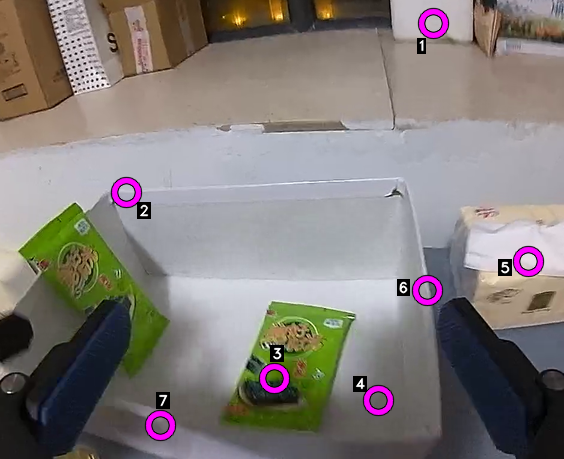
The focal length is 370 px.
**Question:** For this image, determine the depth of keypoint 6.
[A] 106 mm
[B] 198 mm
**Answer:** B

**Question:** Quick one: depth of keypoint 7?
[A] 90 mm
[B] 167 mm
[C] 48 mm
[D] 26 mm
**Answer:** B

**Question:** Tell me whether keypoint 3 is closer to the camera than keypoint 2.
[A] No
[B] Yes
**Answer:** B

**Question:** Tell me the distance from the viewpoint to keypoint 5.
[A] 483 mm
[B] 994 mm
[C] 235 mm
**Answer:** C

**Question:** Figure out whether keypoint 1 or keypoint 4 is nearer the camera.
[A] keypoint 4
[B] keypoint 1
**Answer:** A

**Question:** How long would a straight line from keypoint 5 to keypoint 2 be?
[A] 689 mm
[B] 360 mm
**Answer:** B

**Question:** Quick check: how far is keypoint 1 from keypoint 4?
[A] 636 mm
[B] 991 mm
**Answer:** A

